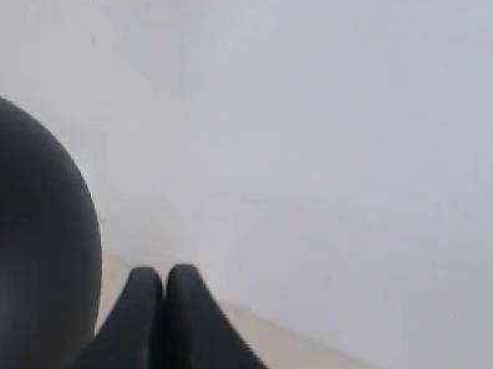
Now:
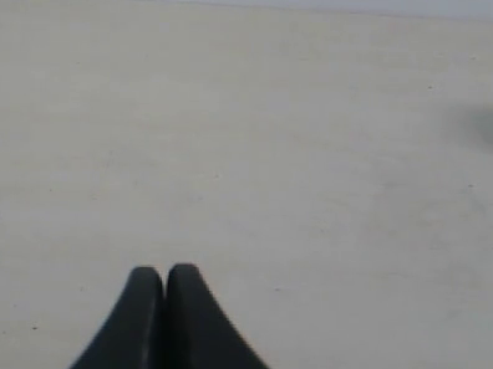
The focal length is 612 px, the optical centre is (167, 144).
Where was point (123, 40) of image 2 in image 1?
out of view
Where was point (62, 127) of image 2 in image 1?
out of view
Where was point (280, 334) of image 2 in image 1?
out of view
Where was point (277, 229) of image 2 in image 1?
out of view
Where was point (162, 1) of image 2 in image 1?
[380, 358]
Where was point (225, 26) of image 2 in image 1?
out of view
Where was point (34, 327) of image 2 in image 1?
out of view
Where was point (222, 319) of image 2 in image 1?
on the gripper
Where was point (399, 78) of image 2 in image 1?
out of view
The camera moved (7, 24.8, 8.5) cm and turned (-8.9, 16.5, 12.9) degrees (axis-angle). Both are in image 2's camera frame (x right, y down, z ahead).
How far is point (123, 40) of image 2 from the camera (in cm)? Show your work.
In image 1: out of view, so can't triangulate
Estimated depth ≈ 59.6 cm
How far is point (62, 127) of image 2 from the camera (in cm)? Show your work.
In image 1: out of view, so can't triangulate
Estimated depth ≈ 46.8 cm
